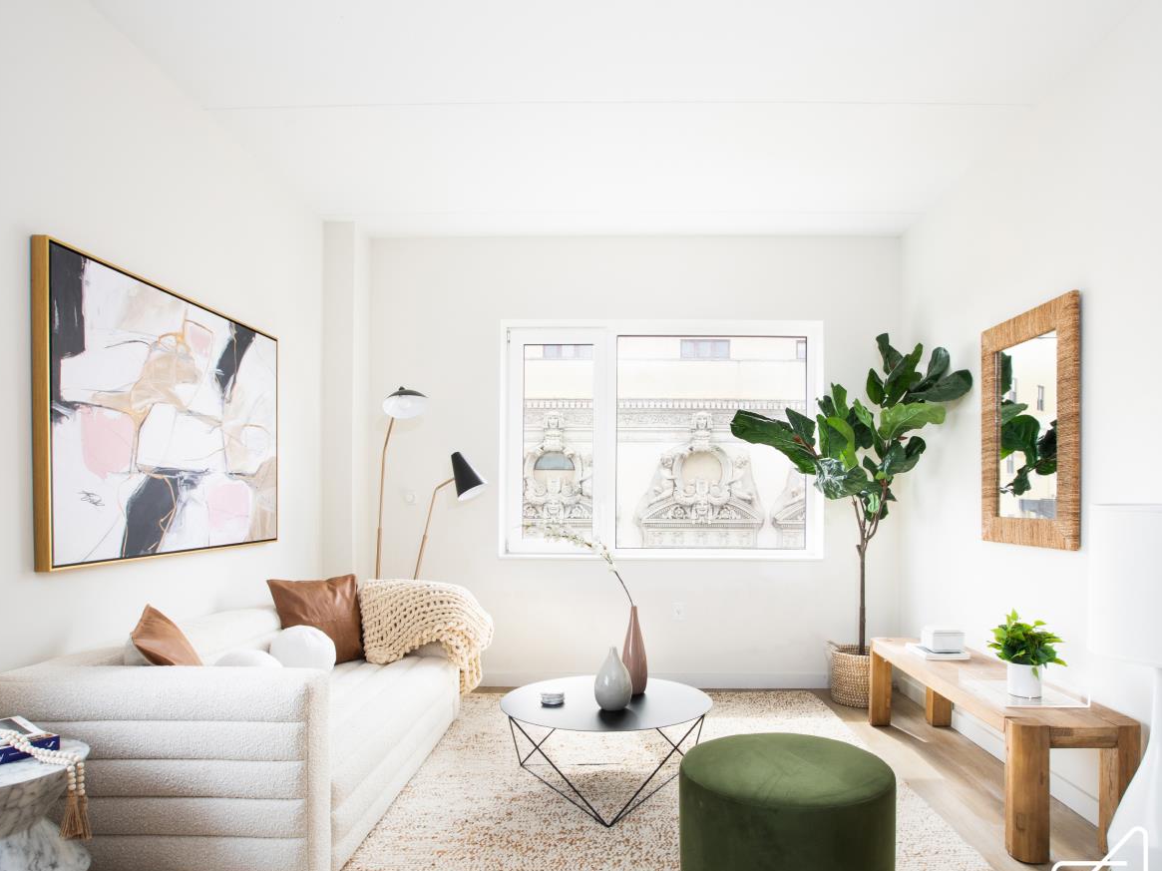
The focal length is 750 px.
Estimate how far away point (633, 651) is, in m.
2.811
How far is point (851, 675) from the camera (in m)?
4.008
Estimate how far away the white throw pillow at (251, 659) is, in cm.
242.8
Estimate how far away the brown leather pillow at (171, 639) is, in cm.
225.2
